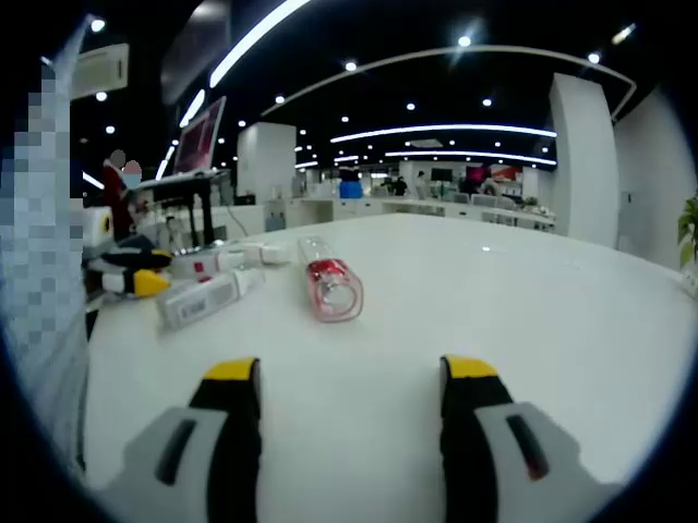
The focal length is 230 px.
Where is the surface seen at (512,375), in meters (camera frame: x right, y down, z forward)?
(0.095, 0.068, 0.095)

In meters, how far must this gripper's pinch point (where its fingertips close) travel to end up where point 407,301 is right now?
0.080

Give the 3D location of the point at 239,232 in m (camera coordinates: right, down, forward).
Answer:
(-1.020, -0.250, 1.938)

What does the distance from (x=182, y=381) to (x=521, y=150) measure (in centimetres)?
616.3

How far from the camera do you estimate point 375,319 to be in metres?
0.168

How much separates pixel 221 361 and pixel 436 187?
402.9 cm

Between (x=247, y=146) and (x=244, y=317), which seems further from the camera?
(x=247, y=146)

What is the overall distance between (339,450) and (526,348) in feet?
0.445

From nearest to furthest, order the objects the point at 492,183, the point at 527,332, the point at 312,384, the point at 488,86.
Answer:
1. the point at 312,384
2. the point at 527,332
3. the point at 488,86
4. the point at 492,183

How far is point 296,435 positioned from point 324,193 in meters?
3.699

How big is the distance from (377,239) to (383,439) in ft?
1.286

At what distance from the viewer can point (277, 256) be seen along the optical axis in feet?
0.966

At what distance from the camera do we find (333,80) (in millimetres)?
2682

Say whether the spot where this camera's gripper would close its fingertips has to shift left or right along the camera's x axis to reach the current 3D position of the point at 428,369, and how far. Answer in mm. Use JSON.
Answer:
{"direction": "right", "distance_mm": 33}

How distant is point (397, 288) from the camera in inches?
8.69

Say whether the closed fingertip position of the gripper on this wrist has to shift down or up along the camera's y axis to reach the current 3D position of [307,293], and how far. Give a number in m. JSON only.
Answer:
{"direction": "up", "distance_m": 0.023}

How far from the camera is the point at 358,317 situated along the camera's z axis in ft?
0.559

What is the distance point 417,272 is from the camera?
0.261 m

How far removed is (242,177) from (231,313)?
475.0cm

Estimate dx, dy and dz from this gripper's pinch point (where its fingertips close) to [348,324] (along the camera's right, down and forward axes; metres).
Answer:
(-0.012, -0.008, 0.034)

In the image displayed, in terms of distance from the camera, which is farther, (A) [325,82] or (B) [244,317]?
(A) [325,82]

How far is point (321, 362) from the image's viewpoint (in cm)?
12.2

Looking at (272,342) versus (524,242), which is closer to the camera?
(272,342)

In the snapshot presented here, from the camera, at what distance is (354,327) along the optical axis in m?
0.158

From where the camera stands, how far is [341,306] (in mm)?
181

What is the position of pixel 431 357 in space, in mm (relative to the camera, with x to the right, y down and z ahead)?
(49, 59, 123)

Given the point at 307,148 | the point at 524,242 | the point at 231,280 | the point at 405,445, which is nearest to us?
the point at 405,445
